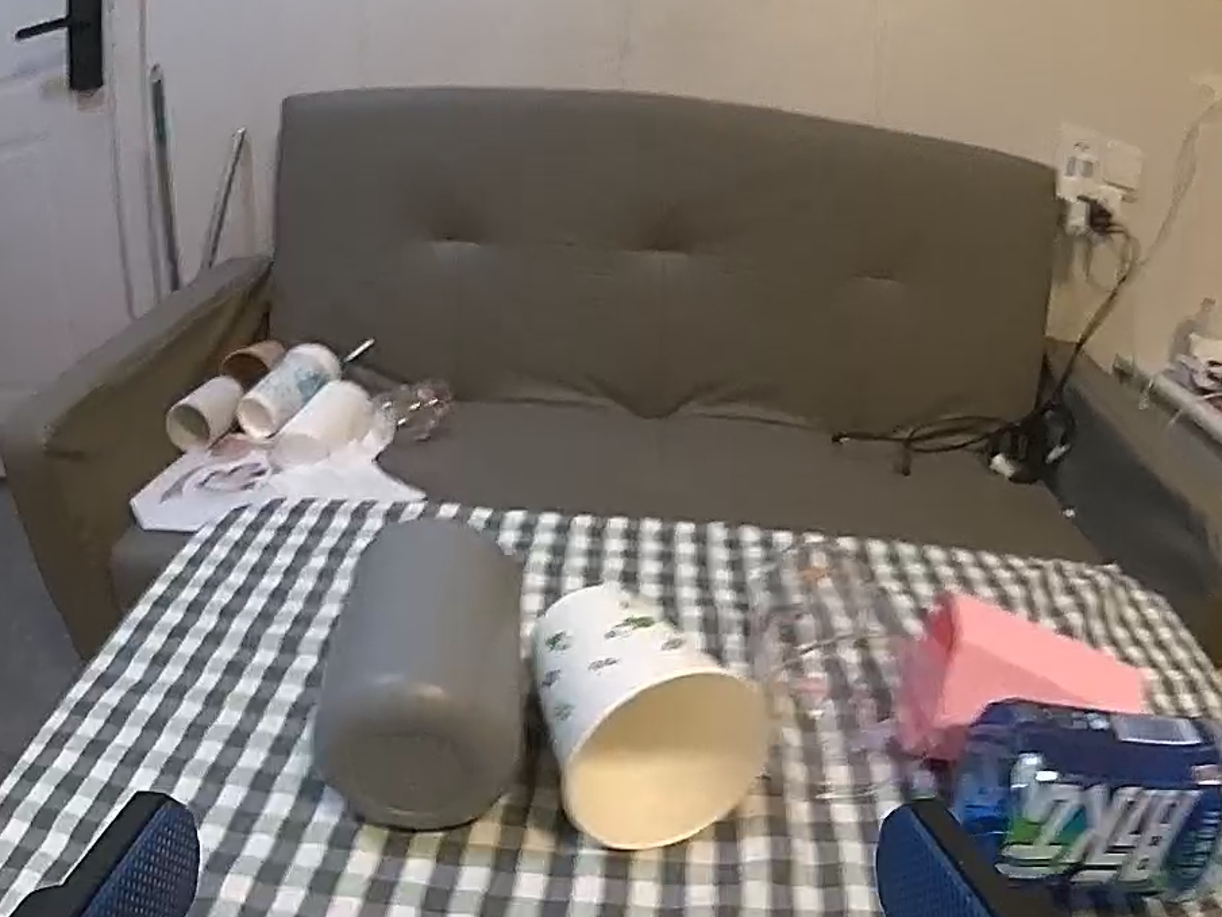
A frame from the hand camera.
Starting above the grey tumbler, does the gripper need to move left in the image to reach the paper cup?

no

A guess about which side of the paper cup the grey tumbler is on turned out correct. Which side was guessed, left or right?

left

